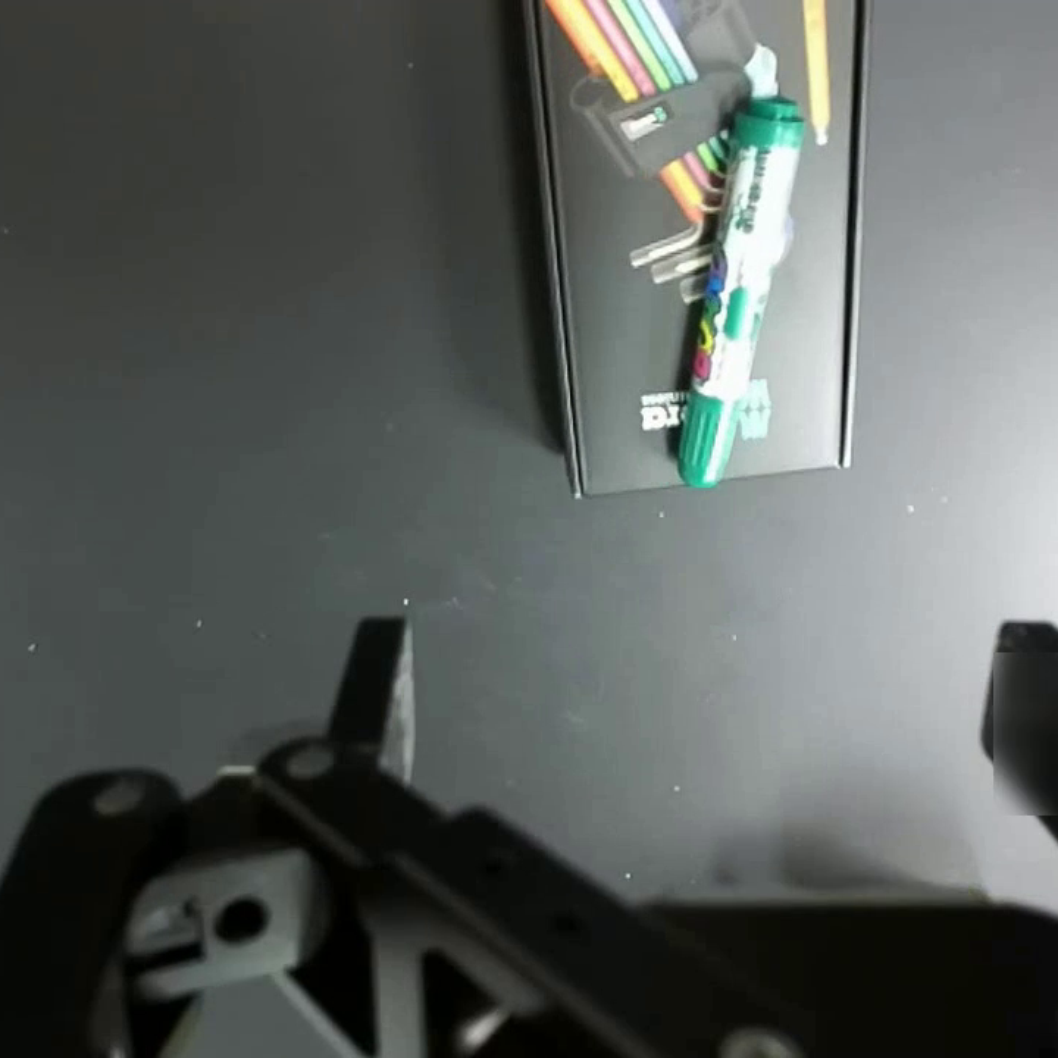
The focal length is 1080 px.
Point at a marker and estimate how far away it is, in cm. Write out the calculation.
Pixel: (769, 127)
Edge pixels: (708, 487), (774, 97)
Span in pixels = sqrt((774 - 708)^2 + (487 - 97)^2) = 396 px
True span ≈ 11.9 cm
Depth = focal length * true span / span in pixels = 1080 * 11.9 / 396 = 32.5 cm
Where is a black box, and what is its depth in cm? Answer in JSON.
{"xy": [625, 130], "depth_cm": 31.4}
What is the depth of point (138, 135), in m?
0.35
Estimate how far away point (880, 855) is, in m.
0.50
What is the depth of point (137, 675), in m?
0.45
